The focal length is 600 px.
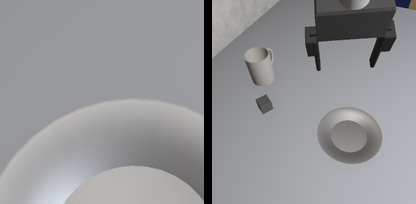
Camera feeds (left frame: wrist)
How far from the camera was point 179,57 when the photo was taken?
0.392 metres

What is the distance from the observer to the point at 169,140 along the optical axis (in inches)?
14.70

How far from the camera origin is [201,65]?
392 millimetres

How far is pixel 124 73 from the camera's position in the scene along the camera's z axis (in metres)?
0.390

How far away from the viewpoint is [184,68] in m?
0.391
